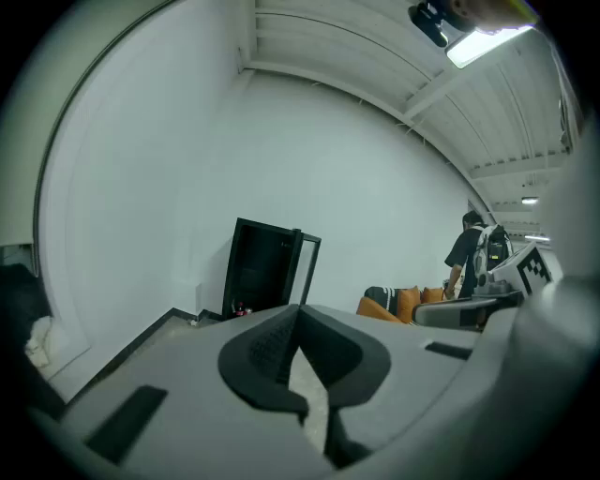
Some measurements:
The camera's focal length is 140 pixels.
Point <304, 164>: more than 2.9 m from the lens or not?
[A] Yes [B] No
[B] No
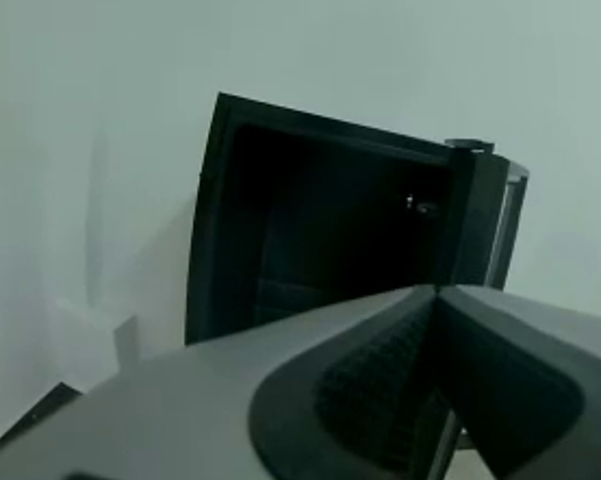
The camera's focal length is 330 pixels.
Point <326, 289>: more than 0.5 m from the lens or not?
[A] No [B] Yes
[B] Yes
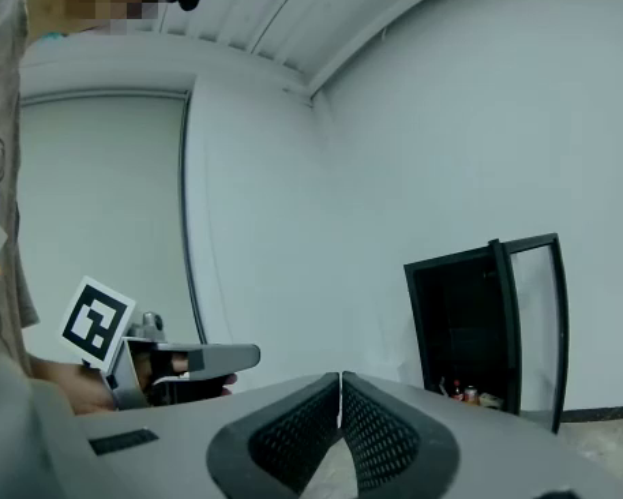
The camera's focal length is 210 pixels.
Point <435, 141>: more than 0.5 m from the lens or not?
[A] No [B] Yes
[B] Yes
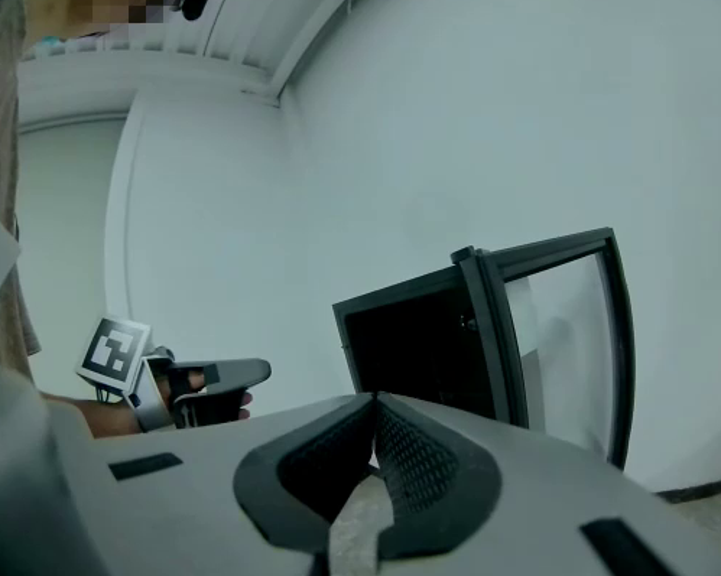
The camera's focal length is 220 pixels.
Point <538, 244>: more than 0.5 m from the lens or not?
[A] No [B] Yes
[A] No
